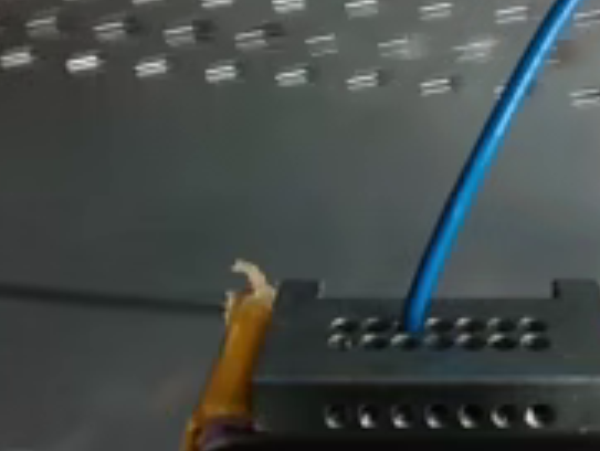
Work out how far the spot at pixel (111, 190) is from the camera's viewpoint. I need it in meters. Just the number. 0.293
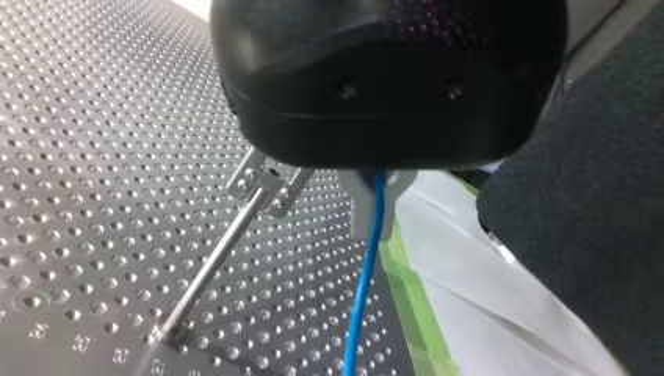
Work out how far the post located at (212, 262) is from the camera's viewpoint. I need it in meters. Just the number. 0.248
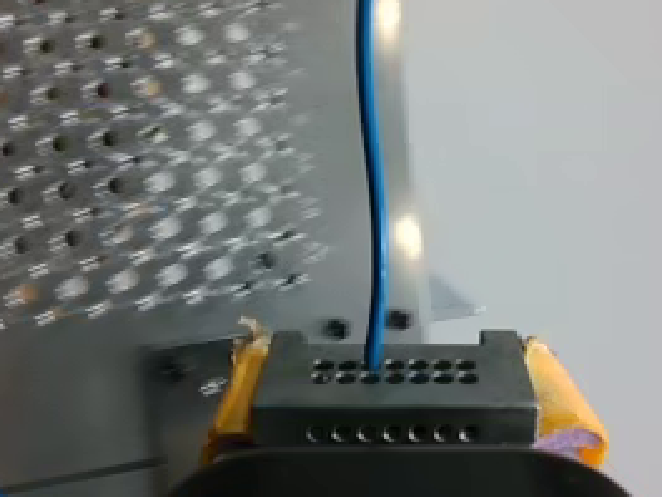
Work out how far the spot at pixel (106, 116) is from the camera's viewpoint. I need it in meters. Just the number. 0.326
